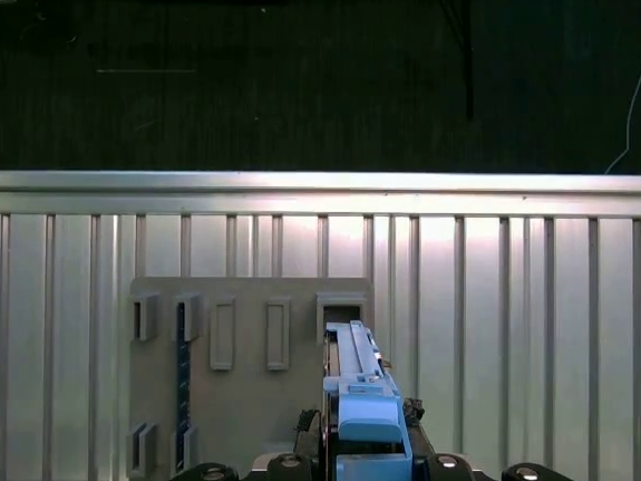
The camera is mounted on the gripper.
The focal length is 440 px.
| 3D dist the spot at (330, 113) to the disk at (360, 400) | 1139mm |
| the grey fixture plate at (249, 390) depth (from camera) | 371mm |
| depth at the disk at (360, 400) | 136mm |
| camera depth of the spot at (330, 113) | 1204mm |
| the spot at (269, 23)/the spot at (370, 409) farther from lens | The spot at (269, 23) |
